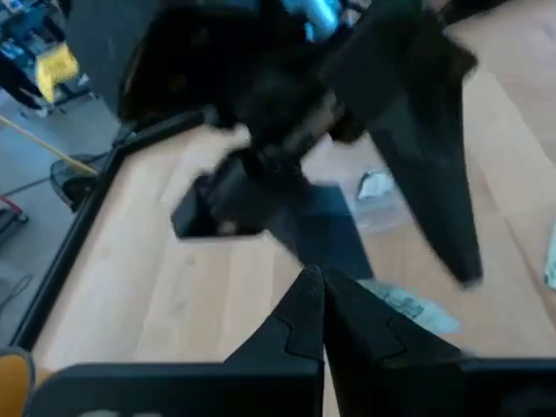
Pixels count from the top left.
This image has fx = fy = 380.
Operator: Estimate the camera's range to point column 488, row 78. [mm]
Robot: 362 millimetres
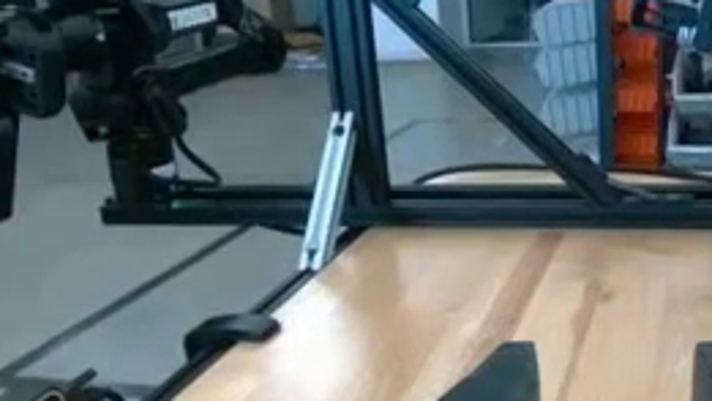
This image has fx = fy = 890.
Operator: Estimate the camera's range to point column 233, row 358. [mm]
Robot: 578 millimetres
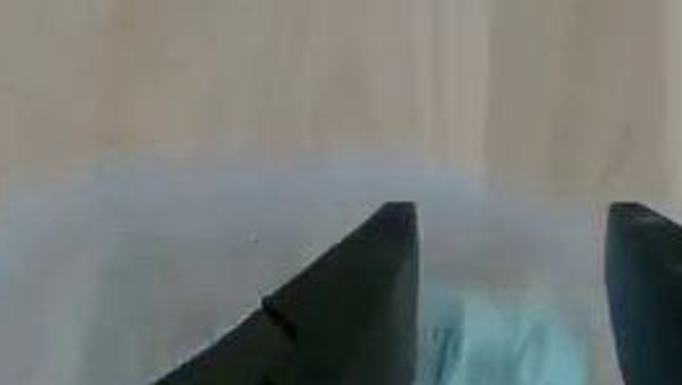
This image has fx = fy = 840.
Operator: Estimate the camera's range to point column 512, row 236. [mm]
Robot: 201 millimetres
